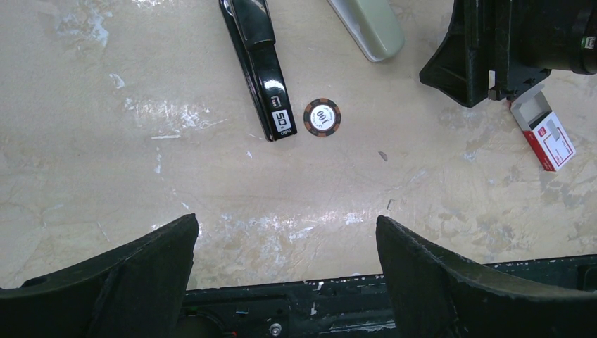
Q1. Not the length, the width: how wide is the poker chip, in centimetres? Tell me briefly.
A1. Around 3.9 centimeters across.

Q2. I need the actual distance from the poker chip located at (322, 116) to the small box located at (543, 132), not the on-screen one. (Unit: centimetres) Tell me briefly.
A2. About 27.4 centimeters, straight-line.

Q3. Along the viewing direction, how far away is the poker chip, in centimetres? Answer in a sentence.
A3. I'd say 31.6 centimeters.

